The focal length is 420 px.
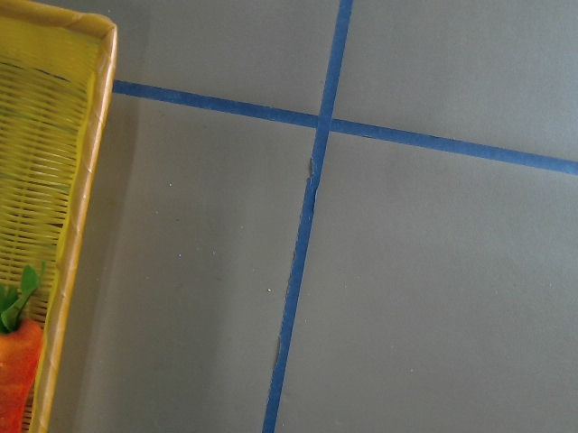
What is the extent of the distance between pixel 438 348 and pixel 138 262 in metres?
0.255

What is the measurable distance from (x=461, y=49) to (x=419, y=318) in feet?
0.715

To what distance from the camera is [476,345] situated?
346 mm

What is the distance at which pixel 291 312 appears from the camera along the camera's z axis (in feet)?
1.122

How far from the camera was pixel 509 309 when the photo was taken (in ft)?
1.128

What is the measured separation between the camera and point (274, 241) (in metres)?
0.337

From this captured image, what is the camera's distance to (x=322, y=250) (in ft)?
1.111

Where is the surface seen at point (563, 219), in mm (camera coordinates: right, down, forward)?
(221, 4, 338)

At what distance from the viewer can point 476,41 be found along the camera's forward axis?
12.82 inches

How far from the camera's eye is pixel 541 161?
13.13 inches

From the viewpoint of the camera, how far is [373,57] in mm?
326

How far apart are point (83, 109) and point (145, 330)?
180mm

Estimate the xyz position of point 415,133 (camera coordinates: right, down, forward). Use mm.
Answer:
(100, -64, 331)

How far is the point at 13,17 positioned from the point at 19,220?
0.149 meters

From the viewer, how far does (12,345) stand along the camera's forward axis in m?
0.297

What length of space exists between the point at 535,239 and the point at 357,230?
0.145 meters

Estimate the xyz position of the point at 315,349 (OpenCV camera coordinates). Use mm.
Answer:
(21, 111, 345)

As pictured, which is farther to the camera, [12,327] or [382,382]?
[382,382]

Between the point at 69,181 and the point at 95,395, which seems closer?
the point at 69,181

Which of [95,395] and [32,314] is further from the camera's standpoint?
[95,395]

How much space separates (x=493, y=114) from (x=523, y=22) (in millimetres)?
74
